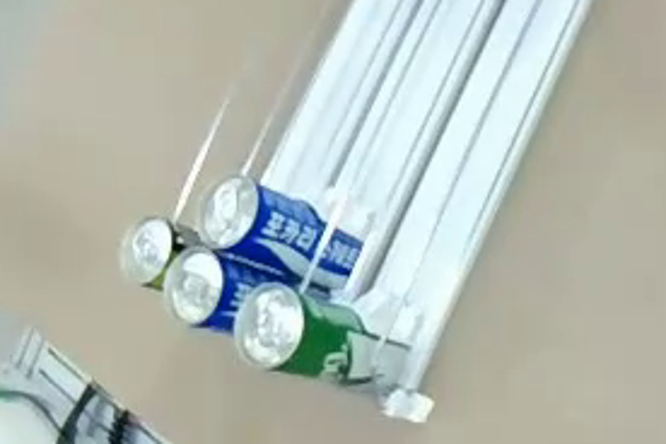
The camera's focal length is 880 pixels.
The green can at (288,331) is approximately 5 centimetres in width.
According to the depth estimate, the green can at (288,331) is 51 centimetres from the camera.
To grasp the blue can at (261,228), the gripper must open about 5 centimetres.
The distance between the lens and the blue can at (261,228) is 55 centimetres.
